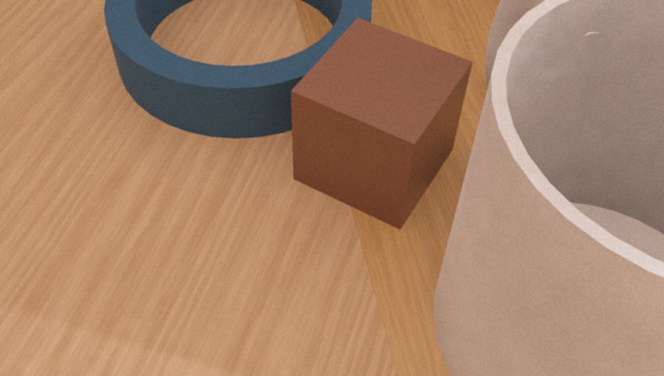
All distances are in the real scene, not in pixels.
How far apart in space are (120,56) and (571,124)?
5.95 inches

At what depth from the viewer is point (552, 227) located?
13.0cm

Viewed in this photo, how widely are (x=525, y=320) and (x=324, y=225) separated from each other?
3.61 inches

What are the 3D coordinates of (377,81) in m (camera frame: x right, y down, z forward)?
(0.013, -0.032, 0.215)

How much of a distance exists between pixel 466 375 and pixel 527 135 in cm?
6.8

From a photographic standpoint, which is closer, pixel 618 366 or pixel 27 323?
pixel 618 366

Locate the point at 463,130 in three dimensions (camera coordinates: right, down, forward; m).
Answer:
(0.047, -0.021, 0.259)

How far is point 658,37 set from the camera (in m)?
0.181

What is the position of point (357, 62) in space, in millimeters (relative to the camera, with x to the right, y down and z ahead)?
(8, -38, 220)

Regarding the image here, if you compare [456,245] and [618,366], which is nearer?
[618,366]

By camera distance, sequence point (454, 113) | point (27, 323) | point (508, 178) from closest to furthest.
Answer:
1. point (508, 178)
2. point (27, 323)
3. point (454, 113)

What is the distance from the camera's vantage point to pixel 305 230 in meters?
0.230

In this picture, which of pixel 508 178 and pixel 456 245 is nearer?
pixel 508 178

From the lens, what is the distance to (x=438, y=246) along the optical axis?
0.227 meters

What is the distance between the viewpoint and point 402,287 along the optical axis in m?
0.217

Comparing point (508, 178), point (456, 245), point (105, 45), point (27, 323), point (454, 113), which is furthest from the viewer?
point (105, 45)

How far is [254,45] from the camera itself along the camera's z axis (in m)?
0.286

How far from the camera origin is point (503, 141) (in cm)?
13.7

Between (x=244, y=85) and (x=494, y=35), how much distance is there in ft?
0.265

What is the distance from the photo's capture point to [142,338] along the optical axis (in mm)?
205

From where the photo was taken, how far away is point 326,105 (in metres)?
0.208

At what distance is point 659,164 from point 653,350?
0.094 metres

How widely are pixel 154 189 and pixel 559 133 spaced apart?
129 millimetres
